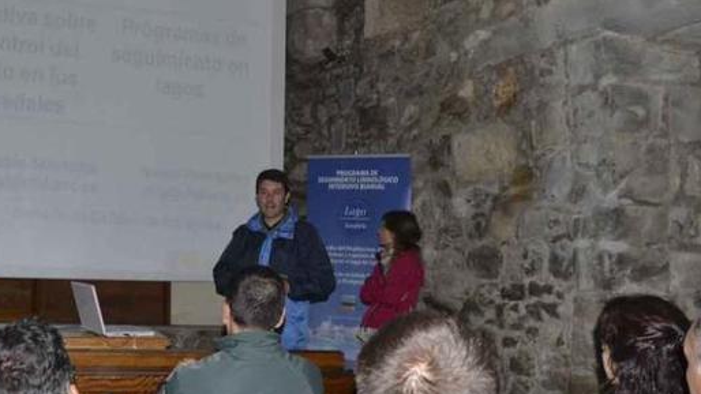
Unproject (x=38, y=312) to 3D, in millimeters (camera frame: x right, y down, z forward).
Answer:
(-1998, 747, 6215)

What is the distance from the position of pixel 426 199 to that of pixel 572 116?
4.08ft

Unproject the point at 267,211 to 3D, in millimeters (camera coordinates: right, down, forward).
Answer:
(-351, 64, 4198)

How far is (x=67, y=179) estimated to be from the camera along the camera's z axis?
5.37 metres

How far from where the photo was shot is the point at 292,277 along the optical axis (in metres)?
4.10

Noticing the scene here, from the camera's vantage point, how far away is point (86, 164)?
17.8 feet

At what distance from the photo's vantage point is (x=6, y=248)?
5.19 m

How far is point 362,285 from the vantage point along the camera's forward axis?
17.9ft

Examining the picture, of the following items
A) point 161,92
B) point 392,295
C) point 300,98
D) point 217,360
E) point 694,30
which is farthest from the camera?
point 300,98

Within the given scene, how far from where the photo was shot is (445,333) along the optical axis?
1.24 meters

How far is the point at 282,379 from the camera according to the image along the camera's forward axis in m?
2.55

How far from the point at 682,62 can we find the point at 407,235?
5.00 feet

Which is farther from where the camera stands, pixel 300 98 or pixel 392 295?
pixel 300 98

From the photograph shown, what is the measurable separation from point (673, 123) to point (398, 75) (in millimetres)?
1801

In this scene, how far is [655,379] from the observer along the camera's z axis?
185cm

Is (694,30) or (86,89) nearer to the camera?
(694,30)

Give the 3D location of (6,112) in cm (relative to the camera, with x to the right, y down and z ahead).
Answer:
(-188, -46, 526)

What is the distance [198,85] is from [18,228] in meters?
1.32

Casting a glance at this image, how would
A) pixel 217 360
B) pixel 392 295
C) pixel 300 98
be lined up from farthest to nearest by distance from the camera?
1. pixel 300 98
2. pixel 392 295
3. pixel 217 360

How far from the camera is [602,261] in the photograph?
3825 millimetres

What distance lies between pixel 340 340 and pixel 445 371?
4.41 meters

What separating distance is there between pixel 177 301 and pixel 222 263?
2305 millimetres
